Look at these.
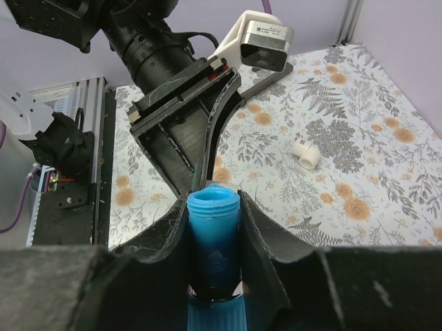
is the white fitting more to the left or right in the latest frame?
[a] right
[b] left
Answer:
a
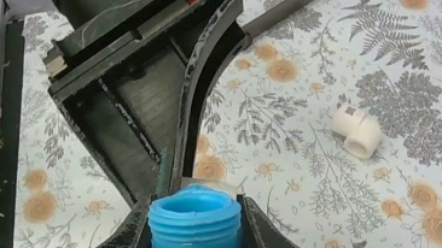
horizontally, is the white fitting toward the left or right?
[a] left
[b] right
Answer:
b
